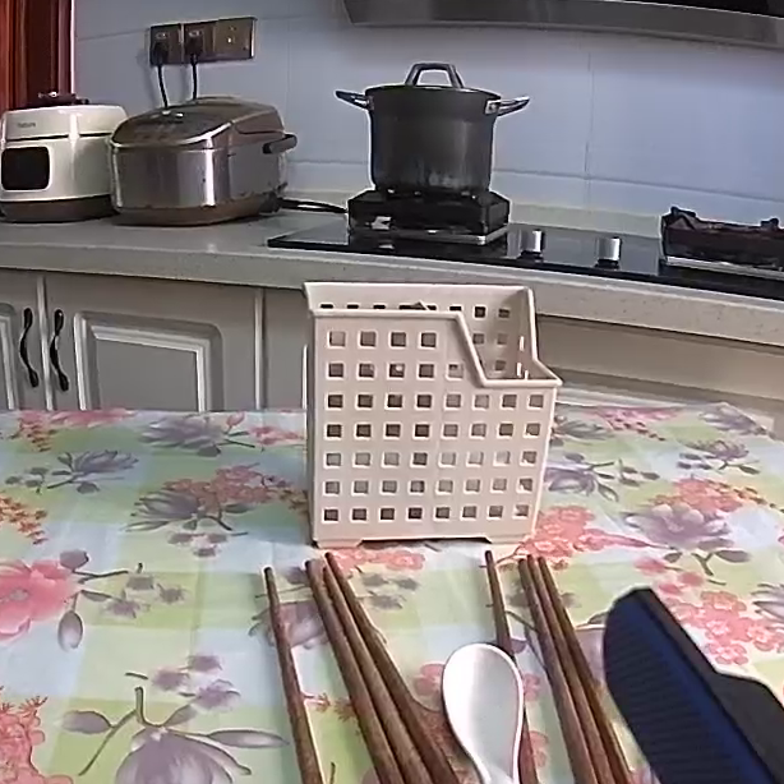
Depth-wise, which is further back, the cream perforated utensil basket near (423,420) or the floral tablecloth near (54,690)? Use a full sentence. Of the cream perforated utensil basket near (423,420) and the floral tablecloth near (54,690), the more remote from the camera is the cream perforated utensil basket.
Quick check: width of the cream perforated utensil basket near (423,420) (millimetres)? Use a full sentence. The true width of the cream perforated utensil basket near (423,420) is 147 millimeters.
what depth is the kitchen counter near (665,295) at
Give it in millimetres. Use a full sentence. The kitchen counter near (665,295) is at a depth of 788 millimeters.
